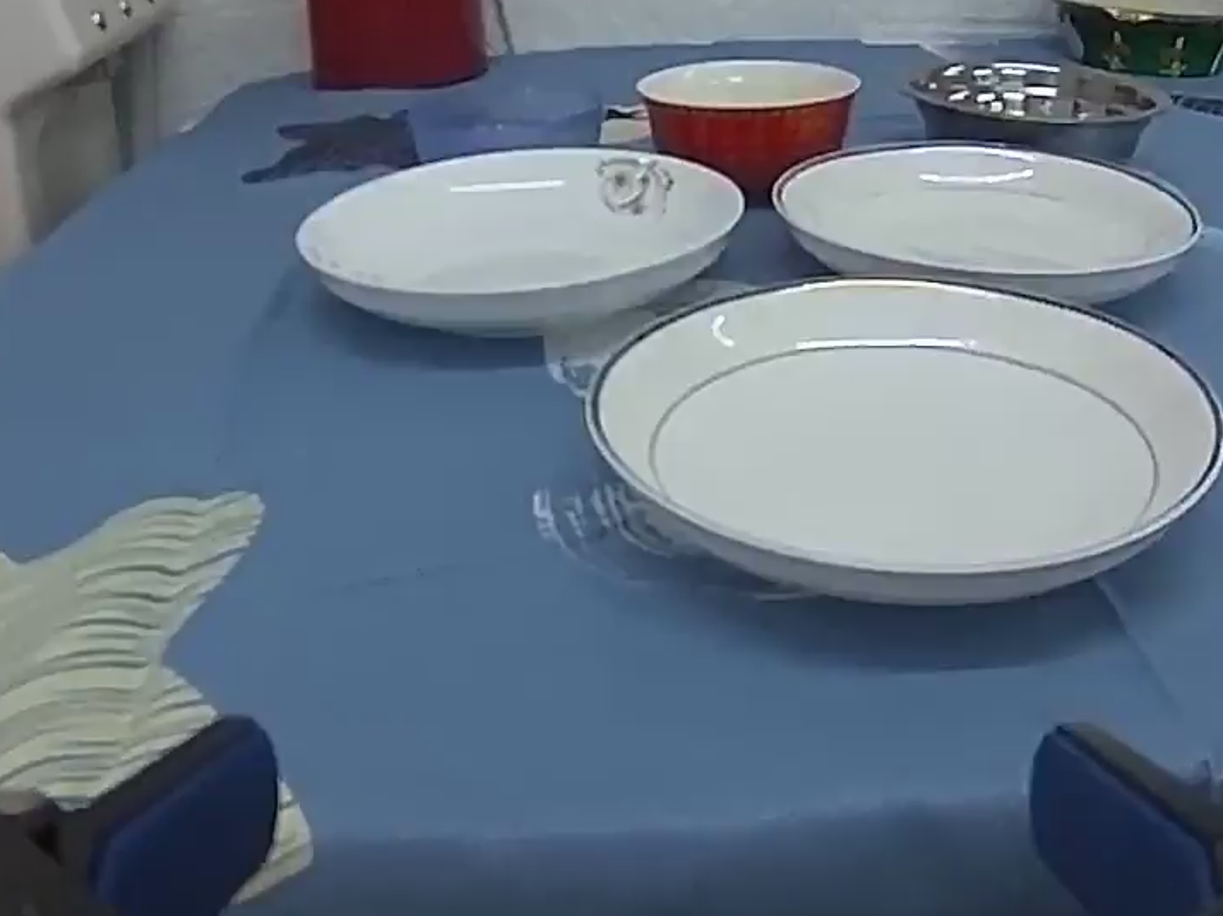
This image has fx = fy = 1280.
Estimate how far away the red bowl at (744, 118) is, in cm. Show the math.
Real size: about 9.2 cm
Opposite edges: (651, 129), (847, 129)
Apparent size = 847 - 651 = 196 px
Distance = focal length * real size / apparent size = 1280 * 9.2 / 196 = 60.1 cm
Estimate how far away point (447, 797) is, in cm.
25.7
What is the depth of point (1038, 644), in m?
0.296
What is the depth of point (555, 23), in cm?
102.1
